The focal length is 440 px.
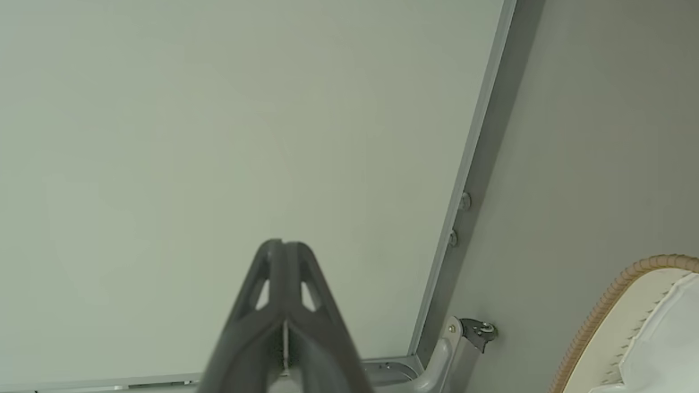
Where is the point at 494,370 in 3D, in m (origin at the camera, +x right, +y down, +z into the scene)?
(0.266, 0.324, 0.858)

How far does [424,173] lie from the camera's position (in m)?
0.805

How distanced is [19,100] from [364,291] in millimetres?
703

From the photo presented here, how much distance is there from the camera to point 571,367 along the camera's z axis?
48.4 centimetres

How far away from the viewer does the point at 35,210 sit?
0.647 m

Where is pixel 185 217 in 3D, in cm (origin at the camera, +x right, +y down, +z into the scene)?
(-28.5, 3.7, 73.4)

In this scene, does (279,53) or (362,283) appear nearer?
(279,53)

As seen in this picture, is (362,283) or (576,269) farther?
(362,283)

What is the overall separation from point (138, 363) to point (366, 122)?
27.07 inches

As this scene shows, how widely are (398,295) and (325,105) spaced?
44.8 centimetres

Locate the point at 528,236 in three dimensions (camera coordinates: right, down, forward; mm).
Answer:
(286, 67, 770)

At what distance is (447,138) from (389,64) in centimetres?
16.8

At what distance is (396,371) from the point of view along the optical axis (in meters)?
1.013

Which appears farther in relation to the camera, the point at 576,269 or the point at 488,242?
the point at 488,242

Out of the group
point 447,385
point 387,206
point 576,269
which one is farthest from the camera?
point 447,385

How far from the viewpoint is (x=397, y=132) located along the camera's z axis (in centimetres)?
75.3

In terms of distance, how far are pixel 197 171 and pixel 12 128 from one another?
28.6cm

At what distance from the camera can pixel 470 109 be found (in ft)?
2.501

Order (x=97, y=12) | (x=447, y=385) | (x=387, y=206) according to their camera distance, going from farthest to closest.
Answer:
(x=447, y=385), (x=387, y=206), (x=97, y=12)

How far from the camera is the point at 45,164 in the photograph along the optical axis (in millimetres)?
622

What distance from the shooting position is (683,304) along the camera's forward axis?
42.9 centimetres

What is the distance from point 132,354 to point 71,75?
0.582m

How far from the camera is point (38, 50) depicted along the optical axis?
1.816 feet
